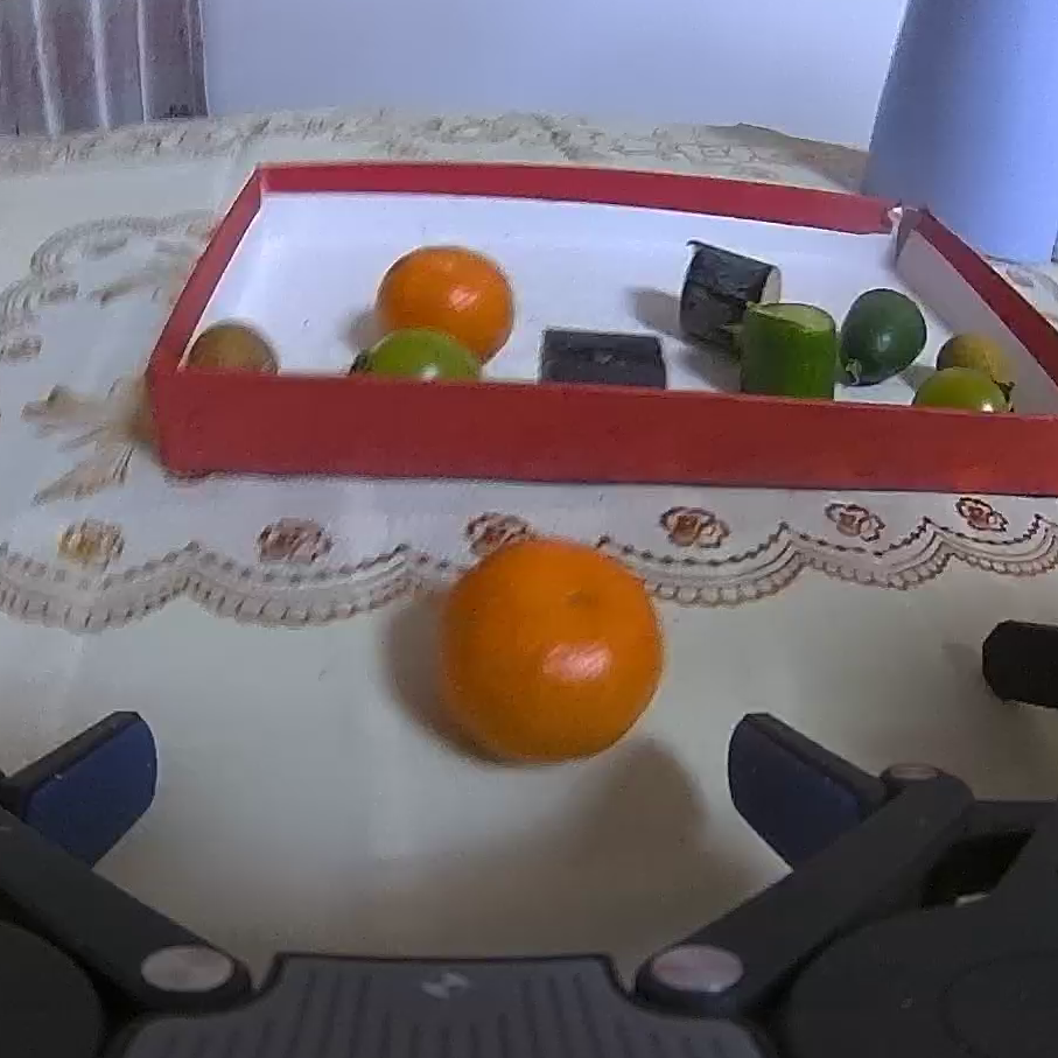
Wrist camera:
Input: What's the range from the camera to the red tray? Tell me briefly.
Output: The scene depth at the red tray is 223 mm.
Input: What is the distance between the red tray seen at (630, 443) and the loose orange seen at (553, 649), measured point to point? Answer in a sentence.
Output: Measured in 3D, the distance from the red tray to the loose orange is 92 mm.
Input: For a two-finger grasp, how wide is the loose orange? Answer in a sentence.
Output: The real-world width of the loose orange is close to 41 mm.
